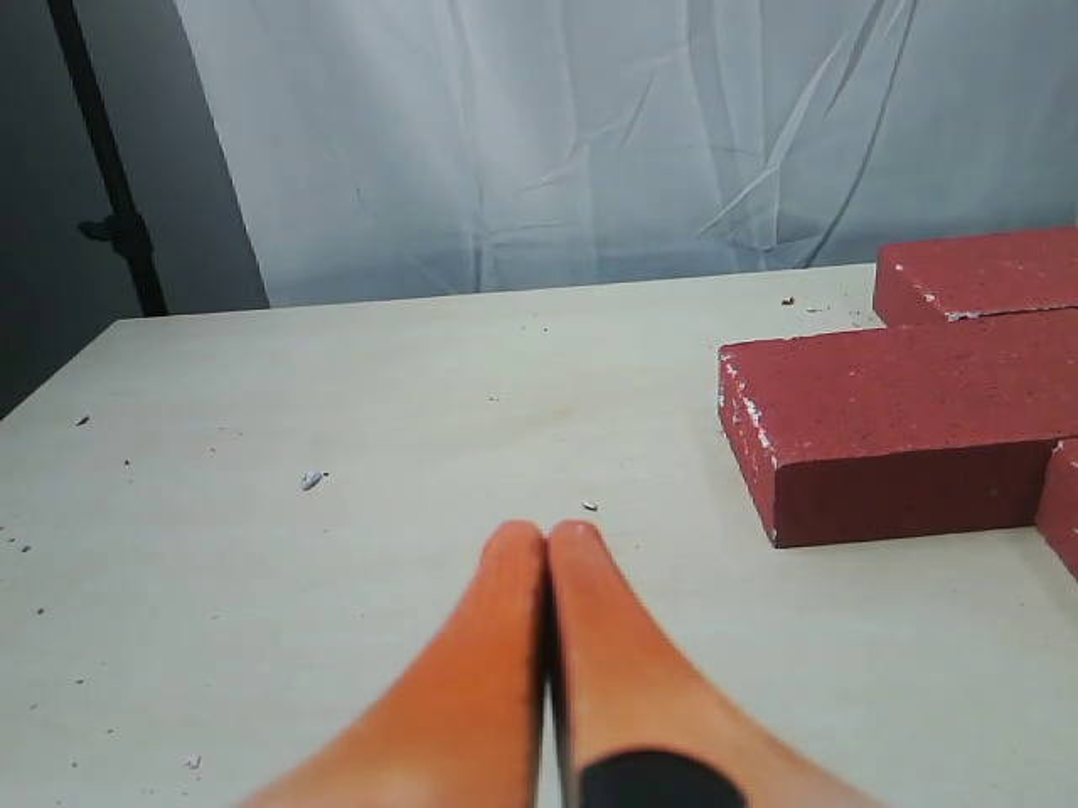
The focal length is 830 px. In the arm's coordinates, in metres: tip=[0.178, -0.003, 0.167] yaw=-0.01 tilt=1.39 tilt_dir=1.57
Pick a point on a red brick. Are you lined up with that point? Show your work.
Red brick: pixel (1056, 517)
Going straight down, the gripper lands: below the picture
Offset right in the picture ≈ 0.223 m
Offset up in the picture ≈ 0.197 m
Picture right, in the arm's axes = (cos(yaw), sin(yaw)) = (cos(-0.01), sin(-0.01)) = (1.000, -0.010)
Picture up, in the arm's axes = (-sin(yaw), cos(yaw)) = (0.010, 1.000)
Move = offset right × picture right + offset up × picture up = 0.223 × (1.000, -0.010) + 0.197 × (0.010, 1.000) = (0.225, 0.195) m
Goal = tip + move = (0.178, -0.003) + (0.225, 0.195) = (0.403, 0.192) m
Distance to move = √(0.225² + 0.195²) = 0.298 m
Lined up (within 0.02 m)? 0.298 ≥ 0.02, so no
